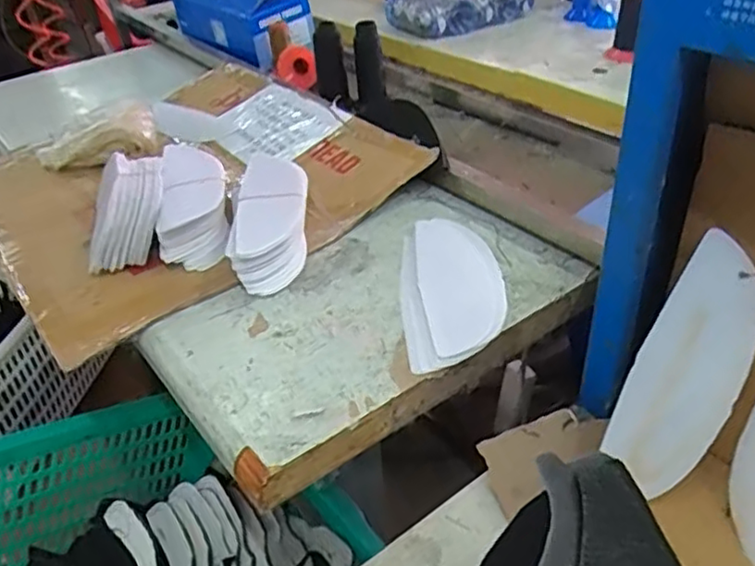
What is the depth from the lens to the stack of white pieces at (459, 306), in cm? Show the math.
Edges: (437, 218), (437, 371)
True size parallel to the image plane ≈ 15.2 cm
Apparent size = 371 - 218 = 153 px
Focal length ≈ 670 px
Distance from the camera = focal length × true size / apparent size = 670 × 15.2 / 153 = 66.6 cm
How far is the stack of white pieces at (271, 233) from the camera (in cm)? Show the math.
Edges: (280, 158), (258, 296)
True size parallel to the image plane ≈ 16.3 cm
Apparent size = √((280 - 258)² + (296 - 158)²) = 140 px
Distance from the camera = focal length × true size / apparent size = 670 × 16.3 / 140 = 78.0 cm
